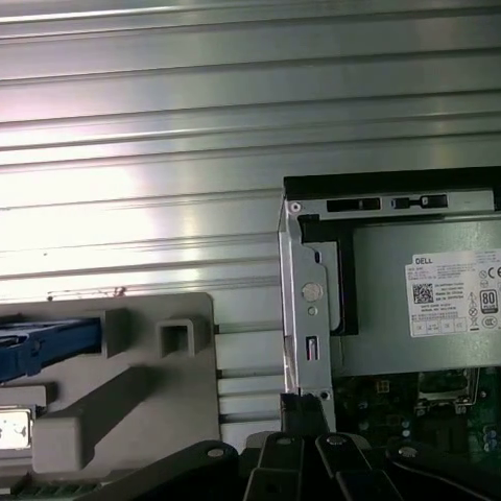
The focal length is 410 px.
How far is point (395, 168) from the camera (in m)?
0.38
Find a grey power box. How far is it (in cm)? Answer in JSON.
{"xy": [461, 297], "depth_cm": 21.2}
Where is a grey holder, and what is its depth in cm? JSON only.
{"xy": [149, 401], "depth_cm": 36.1}
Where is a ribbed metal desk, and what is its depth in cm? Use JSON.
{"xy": [149, 104], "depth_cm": 37.8}
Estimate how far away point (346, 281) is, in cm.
20.1
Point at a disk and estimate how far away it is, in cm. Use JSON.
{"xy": [24, 350], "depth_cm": 22.6}
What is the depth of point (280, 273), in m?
0.37
